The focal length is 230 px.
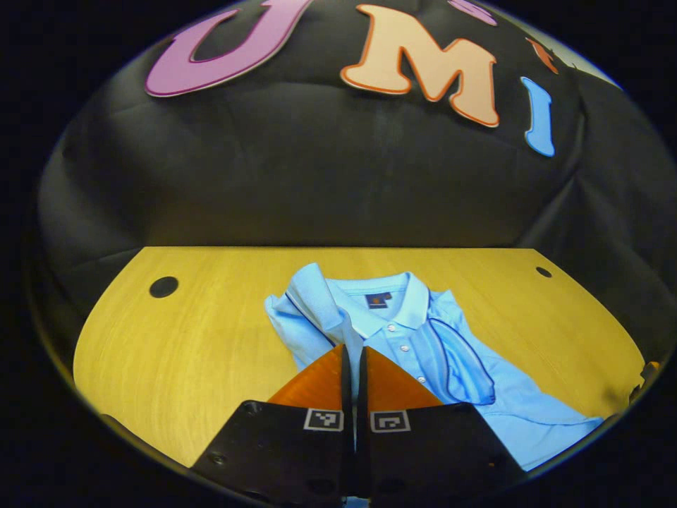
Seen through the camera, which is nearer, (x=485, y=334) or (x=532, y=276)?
(x=485, y=334)

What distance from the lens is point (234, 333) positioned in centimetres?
22.7

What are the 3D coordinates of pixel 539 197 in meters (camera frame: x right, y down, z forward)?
(0.516, -0.177, 0.397)

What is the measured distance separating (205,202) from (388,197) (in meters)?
0.317

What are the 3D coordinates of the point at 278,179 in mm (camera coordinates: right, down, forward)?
(-95, -132, 330)

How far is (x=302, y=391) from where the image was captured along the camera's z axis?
0.090 metres

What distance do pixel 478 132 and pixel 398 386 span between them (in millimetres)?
456

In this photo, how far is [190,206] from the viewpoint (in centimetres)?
32.6

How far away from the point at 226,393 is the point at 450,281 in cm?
37.5

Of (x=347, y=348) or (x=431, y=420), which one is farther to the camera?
(x=347, y=348)

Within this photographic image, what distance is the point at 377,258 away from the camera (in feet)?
1.336

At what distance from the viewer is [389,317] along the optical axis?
10.49 inches

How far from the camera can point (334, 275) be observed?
1.149 ft

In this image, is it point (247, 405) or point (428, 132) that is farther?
point (428, 132)

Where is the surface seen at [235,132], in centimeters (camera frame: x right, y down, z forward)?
(-16.2, -20.7, 27.1)

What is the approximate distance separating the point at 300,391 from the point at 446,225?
43.8cm

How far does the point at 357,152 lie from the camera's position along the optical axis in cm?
31.8

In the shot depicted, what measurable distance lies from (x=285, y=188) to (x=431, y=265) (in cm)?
30.4

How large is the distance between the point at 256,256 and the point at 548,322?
532mm

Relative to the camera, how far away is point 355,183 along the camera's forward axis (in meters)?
0.351

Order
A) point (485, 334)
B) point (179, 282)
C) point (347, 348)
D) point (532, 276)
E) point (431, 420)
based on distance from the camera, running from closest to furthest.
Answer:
point (431, 420), point (347, 348), point (485, 334), point (179, 282), point (532, 276)

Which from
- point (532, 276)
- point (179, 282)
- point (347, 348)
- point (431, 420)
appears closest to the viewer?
point (431, 420)

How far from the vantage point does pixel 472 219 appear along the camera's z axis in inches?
16.66
